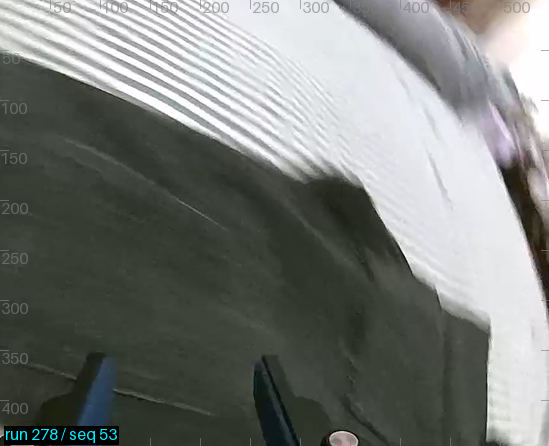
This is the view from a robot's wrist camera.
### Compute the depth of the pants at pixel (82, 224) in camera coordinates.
180 millimetres

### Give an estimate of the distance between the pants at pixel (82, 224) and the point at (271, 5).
524 millimetres

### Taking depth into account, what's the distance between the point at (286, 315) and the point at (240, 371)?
53 millimetres

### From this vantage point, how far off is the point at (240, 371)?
204 millimetres

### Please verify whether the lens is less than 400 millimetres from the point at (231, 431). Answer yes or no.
yes

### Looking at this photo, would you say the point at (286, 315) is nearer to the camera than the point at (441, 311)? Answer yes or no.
yes

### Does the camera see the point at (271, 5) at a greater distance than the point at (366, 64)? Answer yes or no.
no

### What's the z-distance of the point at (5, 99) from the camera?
175 millimetres

